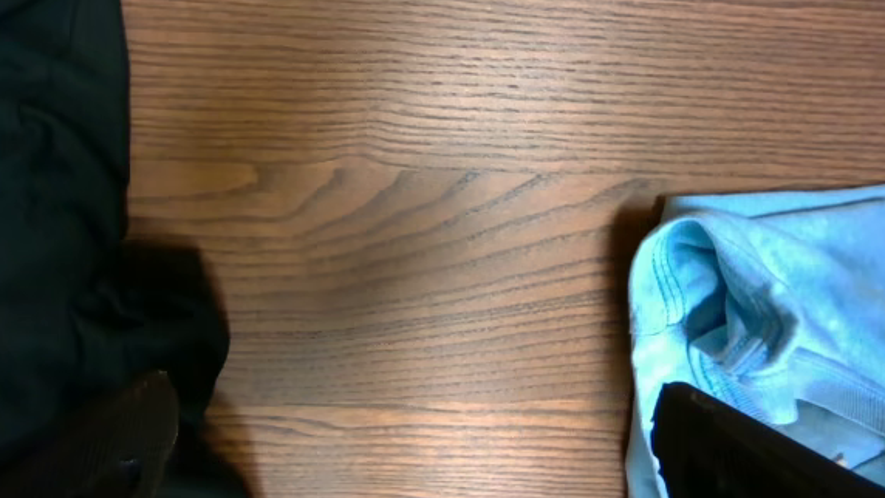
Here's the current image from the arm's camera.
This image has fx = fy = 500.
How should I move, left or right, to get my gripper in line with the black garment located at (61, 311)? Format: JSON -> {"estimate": "left"}
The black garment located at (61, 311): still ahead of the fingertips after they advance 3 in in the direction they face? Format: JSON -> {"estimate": true}
